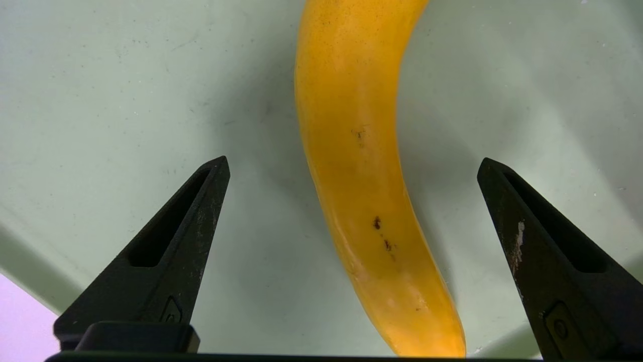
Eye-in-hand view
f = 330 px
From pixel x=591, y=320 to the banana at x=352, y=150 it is 0.070 m.
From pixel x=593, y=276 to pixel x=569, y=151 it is 0.089 m.
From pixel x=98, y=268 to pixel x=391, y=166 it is 0.153 m.
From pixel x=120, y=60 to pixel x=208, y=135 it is 0.046 m.
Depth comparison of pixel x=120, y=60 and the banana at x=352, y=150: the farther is pixel x=120, y=60.
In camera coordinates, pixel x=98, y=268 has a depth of 0.161 m.
